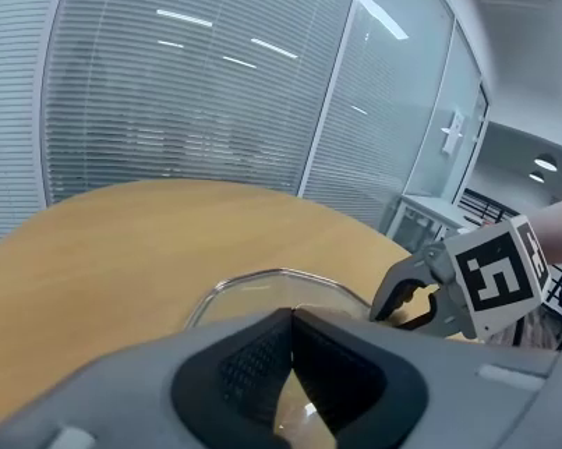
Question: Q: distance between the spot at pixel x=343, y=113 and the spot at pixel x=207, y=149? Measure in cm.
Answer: around 69.5 centimeters

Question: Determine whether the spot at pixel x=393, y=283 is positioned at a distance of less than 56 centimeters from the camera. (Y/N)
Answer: Y

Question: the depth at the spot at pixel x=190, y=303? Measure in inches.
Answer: around 10.9 inches

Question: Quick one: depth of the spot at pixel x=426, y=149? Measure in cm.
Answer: around 152.8 centimeters

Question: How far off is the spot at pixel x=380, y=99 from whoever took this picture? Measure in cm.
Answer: around 102.0 centimeters

